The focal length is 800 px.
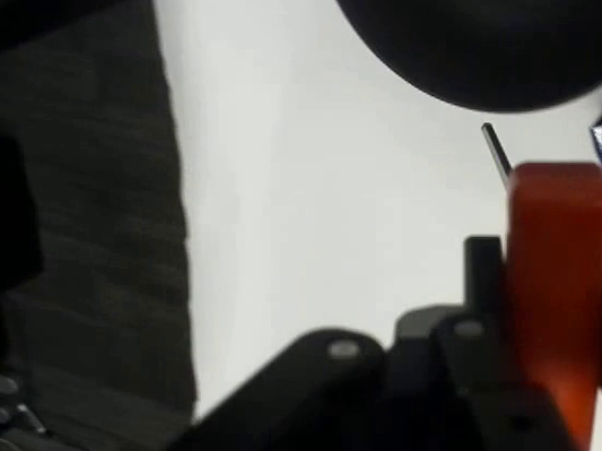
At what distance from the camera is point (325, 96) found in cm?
50.5

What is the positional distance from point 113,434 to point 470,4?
6.158 ft

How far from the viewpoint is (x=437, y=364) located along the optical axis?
120 millimetres

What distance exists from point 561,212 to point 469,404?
2.04 inches

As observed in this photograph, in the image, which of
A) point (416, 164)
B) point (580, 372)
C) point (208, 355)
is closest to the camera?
point (580, 372)

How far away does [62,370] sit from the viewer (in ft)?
6.946

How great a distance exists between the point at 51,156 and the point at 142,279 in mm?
333

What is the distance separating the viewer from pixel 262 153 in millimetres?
542

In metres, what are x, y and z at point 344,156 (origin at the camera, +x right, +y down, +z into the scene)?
(0.028, -0.044, 0.514)

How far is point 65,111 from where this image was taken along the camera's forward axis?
182.6 cm

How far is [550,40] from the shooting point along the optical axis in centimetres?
39.1

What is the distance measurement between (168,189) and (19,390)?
0.851 m

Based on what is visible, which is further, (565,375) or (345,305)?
(345,305)

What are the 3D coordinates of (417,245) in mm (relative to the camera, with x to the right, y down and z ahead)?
(74, 12, 506)

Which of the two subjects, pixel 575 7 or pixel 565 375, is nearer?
pixel 565 375

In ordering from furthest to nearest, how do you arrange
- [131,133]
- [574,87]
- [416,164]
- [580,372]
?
[131,133]
[416,164]
[574,87]
[580,372]

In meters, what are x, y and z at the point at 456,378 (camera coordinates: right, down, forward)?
(0.021, 0.021, 0.109)

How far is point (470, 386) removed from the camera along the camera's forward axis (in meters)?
0.104

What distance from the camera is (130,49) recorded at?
1674 mm

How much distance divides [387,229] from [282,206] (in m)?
0.078

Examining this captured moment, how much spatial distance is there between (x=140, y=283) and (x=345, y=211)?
4.581 feet

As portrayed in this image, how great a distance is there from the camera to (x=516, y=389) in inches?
3.88

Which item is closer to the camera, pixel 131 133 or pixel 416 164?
pixel 416 164
